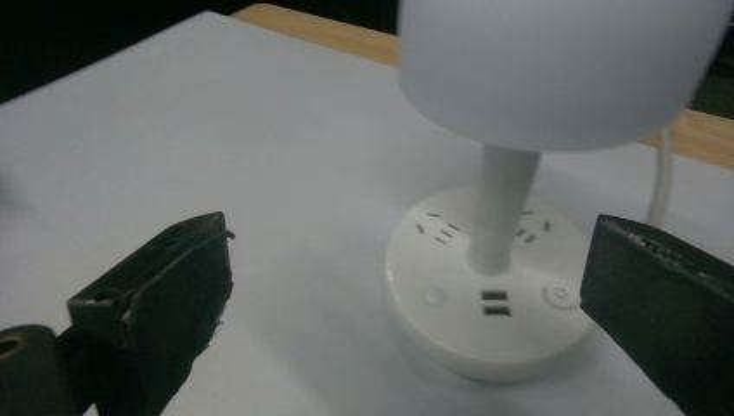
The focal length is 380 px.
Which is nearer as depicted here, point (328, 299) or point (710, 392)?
point (710, 392)

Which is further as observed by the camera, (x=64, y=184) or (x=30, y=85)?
(x=30, y=85)

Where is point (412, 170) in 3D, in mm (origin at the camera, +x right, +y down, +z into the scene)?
(38, -30, 305)

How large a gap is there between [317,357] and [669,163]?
28.6cm

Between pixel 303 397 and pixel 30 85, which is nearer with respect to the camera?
pixel 303 397

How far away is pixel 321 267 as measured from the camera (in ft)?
0.831

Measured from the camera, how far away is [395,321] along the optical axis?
0.223 meters

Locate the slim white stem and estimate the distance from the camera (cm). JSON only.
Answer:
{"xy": [501, 208], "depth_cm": 16.7}

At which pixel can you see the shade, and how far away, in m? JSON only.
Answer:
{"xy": [556, 59], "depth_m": 0.095}

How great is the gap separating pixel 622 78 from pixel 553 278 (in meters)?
0.128

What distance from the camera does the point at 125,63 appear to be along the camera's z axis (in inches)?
19.44

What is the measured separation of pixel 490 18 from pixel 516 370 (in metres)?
0.153

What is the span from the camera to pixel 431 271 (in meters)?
0.209

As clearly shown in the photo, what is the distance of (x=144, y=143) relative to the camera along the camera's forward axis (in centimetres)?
37.0

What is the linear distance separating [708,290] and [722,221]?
255 millimetres

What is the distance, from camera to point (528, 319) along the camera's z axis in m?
0.185

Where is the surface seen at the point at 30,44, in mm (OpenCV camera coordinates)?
(-493, -239, 549)

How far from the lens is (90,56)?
59.3 centimetres

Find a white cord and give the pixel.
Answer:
(663, 184)

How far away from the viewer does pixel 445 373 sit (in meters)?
0.200
